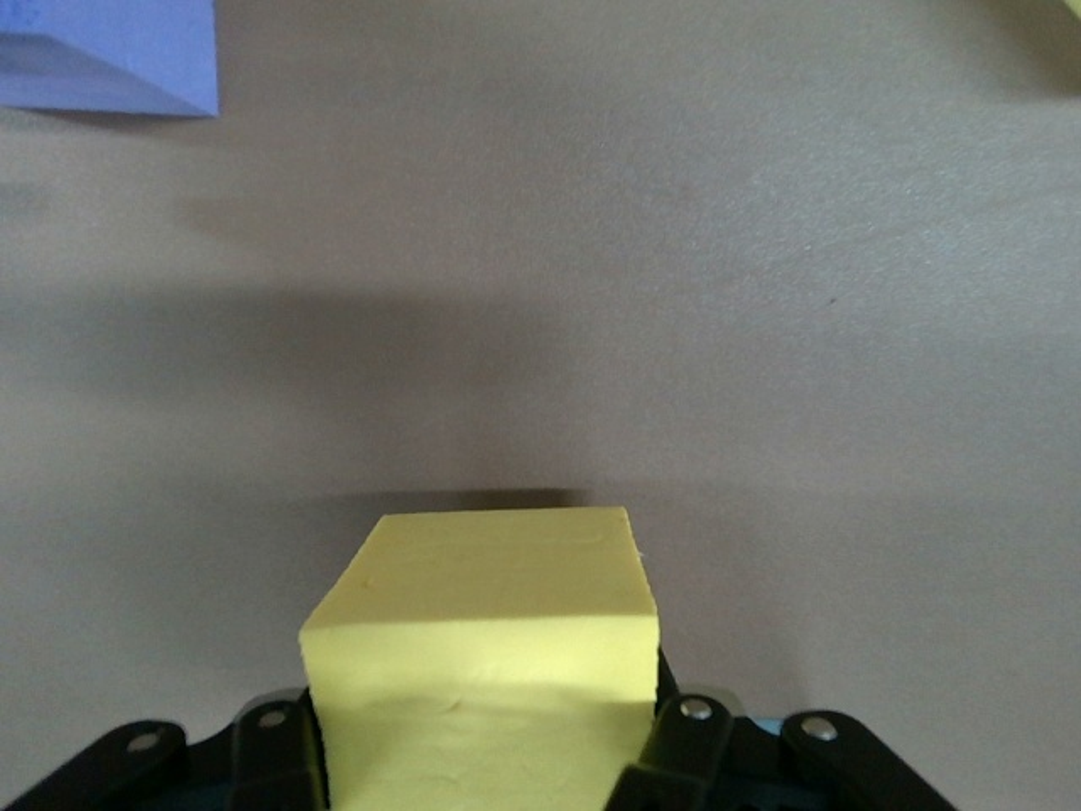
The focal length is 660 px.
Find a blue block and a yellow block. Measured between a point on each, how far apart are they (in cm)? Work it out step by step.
Blue block: pixel (73, 54), depth ≈ 12.7 cm
Yellow block: pixel (478, 651), depth ≈ 10.8 cm
Gap across the image ≈ 13.6 cm
Depth gap = 12.7 - 10.8 = 1.9 cm
Distance = √(gap across the image² + depth gap²) = √(13.6² + 1.9²) = 13.7 cm
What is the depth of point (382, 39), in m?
0.170
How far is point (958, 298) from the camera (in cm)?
17.7
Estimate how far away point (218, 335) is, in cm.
18.6
